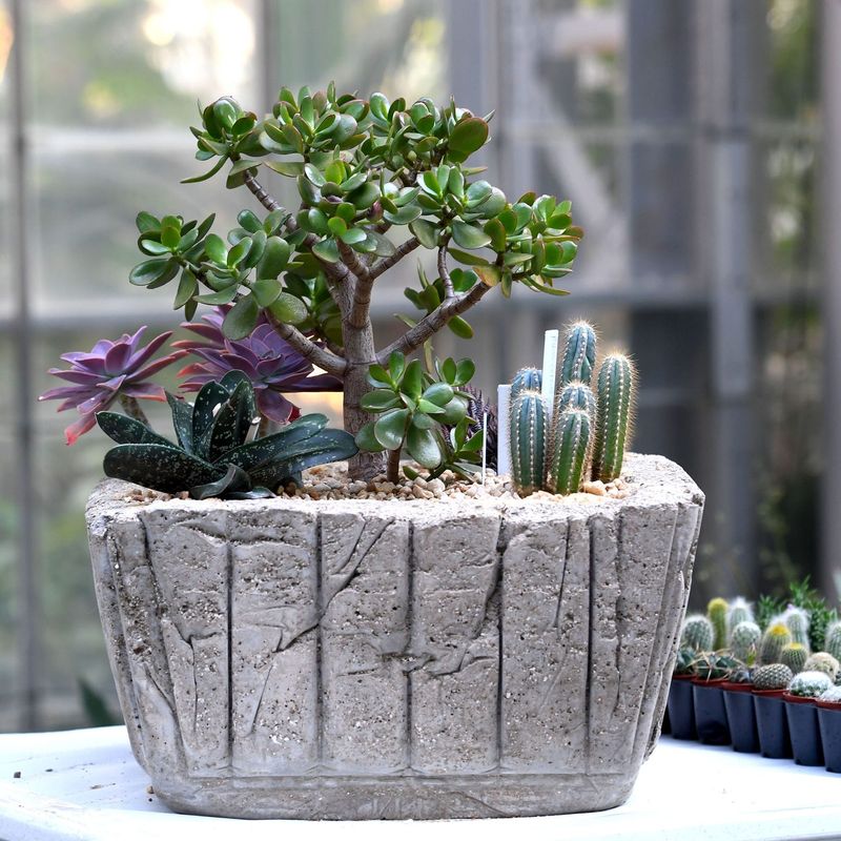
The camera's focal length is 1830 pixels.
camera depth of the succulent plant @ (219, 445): 127.0 centimetres
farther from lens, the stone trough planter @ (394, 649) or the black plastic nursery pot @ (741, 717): the black plastic nursery pot
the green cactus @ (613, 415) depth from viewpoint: 130.2 centimetres
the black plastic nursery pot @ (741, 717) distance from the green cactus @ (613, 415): 25.7 centimetres
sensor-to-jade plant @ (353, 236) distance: 124.2 centimetres
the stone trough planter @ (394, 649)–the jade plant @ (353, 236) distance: 28.2 centimetres
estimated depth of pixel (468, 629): 117.8 centimetres
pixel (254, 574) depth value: 117.3 centimetres
